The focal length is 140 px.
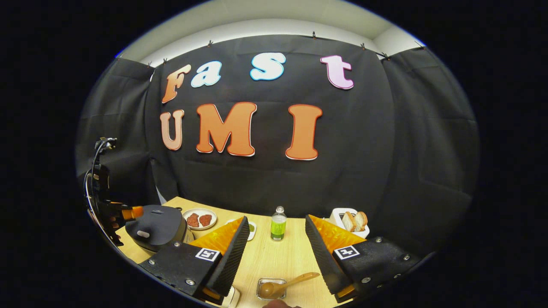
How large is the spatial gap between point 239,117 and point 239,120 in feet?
0.062

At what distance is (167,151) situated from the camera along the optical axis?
801 mm

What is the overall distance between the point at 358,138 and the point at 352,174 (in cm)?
23.1

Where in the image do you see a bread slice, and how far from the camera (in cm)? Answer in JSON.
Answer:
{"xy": [348, 220], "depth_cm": 39.9}

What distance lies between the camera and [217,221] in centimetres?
62.1

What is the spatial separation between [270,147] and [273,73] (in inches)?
18.56

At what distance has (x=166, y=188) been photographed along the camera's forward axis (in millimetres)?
825

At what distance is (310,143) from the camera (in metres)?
0.679

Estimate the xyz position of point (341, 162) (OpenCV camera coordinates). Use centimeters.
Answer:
(35.4, 3.5, 67.9)

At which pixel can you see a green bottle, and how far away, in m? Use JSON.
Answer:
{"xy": [278, 224], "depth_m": 0.477}

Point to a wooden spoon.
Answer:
(290, 282)

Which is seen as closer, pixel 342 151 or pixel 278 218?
pixel 278 218

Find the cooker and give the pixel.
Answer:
[156, 226]

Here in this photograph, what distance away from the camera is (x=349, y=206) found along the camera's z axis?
71.6 cm

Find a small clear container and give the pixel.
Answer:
[270, 292]

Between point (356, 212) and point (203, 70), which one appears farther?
point (203, 70)

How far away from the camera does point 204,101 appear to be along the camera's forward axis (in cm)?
68.2

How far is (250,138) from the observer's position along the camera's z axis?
2.308 ft

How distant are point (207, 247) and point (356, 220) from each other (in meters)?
0.519

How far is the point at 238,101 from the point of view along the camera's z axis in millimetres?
668

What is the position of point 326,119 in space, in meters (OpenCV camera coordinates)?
(0.259, -0.216, 0.649)

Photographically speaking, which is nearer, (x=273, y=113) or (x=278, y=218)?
(x=278, y=218)
